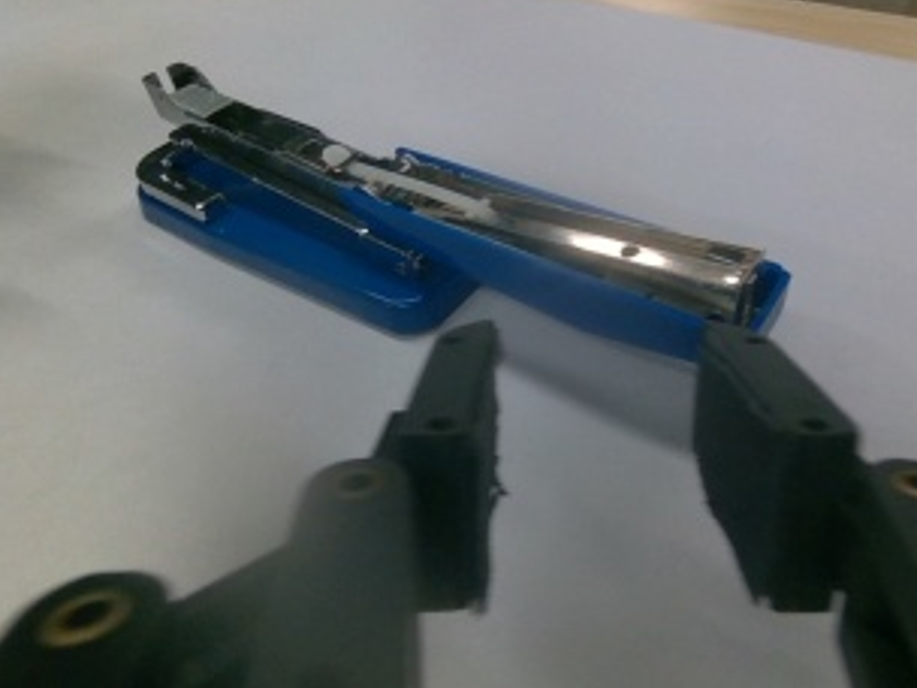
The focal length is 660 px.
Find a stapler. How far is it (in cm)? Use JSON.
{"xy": [460, 230], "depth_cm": 15.6}
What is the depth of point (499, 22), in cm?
32.1
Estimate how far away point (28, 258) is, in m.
0.217
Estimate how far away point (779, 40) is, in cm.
28.4
